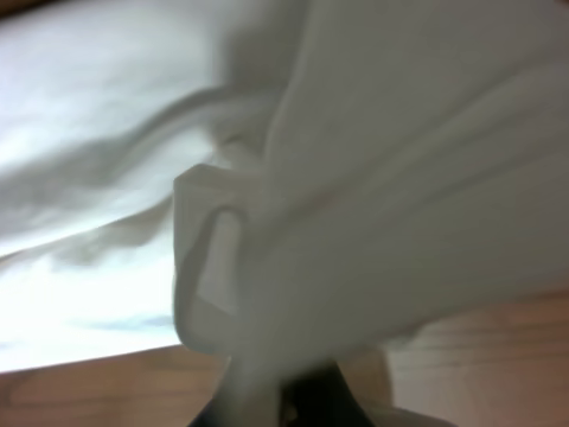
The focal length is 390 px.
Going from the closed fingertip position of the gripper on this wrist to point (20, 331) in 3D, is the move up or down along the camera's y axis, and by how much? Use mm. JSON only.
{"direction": "down", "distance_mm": 31}

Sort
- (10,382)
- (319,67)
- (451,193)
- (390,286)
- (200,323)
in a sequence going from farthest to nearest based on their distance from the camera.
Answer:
1. (10,382)
2. (200,323)
3. (390,286)
4. (451,193)
5. (319,67)

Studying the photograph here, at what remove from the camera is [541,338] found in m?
0.205

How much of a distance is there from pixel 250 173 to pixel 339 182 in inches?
1.38

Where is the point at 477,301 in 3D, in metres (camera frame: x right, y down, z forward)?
(0.096, 0.044, 0.191)

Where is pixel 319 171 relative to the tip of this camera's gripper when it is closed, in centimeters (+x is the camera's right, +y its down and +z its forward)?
(1.4, -5.1, 5.5)

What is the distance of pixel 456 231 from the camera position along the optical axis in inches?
6.51

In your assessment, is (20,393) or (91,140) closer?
(91,140)

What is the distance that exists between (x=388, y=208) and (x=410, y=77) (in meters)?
0.052

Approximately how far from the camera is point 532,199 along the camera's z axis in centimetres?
15.5

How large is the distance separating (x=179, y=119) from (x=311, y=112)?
0.048 metres

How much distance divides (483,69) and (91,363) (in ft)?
0.861

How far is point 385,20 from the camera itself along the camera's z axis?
119 mm

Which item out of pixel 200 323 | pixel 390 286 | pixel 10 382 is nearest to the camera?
pixel 390 286

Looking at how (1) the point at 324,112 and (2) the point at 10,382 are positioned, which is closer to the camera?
(1) the point at 324,112

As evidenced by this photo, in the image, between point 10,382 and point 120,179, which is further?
point 10,382

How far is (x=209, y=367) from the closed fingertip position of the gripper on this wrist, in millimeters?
161

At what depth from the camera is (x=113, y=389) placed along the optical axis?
0.260m

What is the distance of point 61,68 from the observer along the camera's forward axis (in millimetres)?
132

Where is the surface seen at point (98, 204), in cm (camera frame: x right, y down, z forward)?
(-7.8, -0.4, 16.1)

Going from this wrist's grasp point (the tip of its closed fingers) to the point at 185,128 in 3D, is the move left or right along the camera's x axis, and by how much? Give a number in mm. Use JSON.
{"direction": "left", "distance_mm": 36}

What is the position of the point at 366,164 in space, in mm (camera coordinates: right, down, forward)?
(32, -19, 147)

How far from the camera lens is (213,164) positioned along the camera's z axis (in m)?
0.151

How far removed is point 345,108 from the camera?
136 mm

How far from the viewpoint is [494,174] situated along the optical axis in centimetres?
14.9

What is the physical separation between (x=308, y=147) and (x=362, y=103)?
2.5 centimetres

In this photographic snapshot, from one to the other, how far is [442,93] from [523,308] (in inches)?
5.01
